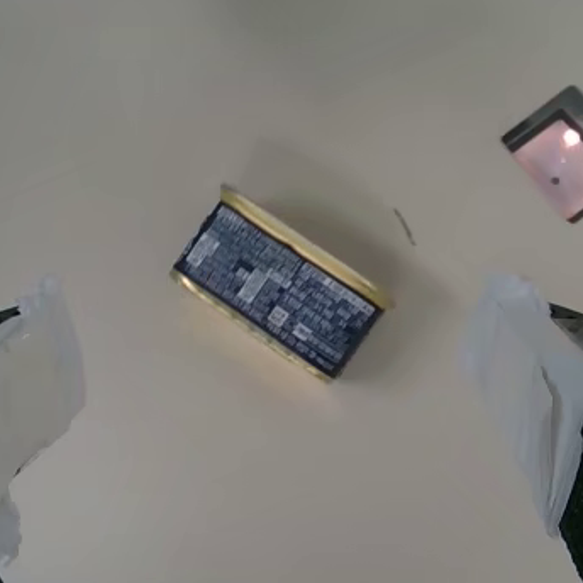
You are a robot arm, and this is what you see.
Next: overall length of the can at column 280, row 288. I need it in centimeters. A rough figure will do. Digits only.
9
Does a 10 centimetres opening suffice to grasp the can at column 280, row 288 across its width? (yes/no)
yes
